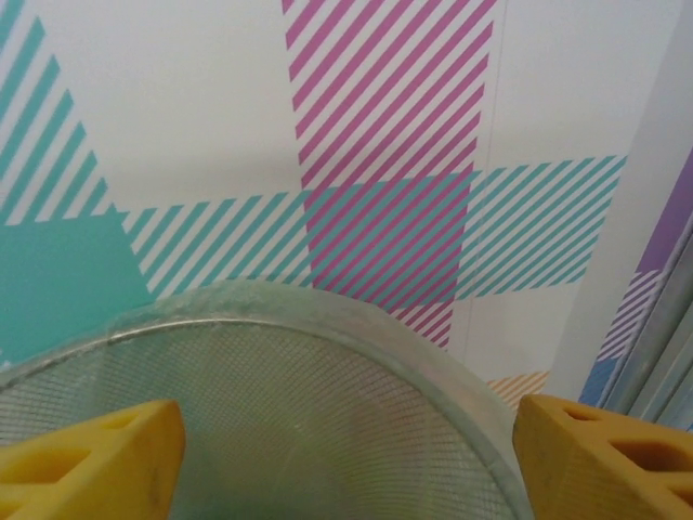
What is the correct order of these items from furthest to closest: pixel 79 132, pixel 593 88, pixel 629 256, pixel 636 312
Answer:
pixel 636 312, pixel 629 256, pixel 593 88, pixel 79 132

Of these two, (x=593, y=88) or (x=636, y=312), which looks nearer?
(x=593, y=88)

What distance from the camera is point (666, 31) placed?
19.6 cm

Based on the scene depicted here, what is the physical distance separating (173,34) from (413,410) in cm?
18.5

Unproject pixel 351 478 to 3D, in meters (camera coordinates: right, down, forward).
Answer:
(0.006, 0.135, 0.264)

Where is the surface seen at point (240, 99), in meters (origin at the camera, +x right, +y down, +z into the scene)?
(-0.043, -0.069, 0.180)

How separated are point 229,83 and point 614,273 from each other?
10.46 inches

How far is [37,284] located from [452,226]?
219 millimetres

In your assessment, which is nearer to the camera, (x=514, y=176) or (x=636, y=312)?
(x=514, y=176)

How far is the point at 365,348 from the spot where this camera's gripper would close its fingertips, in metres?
0.109

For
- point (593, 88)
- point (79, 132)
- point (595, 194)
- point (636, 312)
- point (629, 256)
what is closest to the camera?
point (79, 132)

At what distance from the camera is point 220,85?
17.5cm

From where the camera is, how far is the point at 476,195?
22.8 cm

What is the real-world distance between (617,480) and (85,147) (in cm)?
20.7

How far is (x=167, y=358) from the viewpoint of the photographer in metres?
0.226

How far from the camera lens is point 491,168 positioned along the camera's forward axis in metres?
0.220

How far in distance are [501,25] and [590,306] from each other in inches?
8.08

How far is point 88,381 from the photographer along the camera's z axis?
21.1cm

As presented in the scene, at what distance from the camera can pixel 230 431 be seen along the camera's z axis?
26.9 centimetres

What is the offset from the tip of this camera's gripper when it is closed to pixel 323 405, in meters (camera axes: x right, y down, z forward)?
(-0.012, 0.047, 0.149)

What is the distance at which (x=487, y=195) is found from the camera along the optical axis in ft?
0.752

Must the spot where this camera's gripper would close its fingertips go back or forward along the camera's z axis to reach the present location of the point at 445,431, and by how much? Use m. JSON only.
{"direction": "forward", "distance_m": 0.084}

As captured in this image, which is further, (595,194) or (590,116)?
(595,194)

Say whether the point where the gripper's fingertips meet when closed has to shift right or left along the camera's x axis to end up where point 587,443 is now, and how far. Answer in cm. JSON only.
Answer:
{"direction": "right", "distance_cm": 3.8}

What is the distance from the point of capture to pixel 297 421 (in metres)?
0.260

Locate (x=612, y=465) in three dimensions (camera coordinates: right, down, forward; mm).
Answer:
(40, 30, 62)
